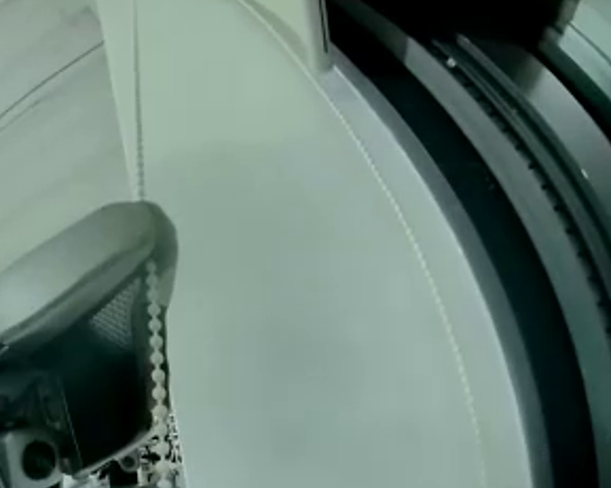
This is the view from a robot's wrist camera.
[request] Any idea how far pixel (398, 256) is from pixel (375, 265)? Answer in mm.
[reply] ~19 mm.
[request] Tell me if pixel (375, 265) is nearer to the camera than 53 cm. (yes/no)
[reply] Yes.
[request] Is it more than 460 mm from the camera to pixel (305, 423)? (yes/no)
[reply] No.
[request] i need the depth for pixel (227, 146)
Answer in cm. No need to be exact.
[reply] ~31 cm.
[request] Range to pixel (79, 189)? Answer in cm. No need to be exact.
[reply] ~166 cm.
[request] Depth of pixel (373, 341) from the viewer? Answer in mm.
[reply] ~225 mm.
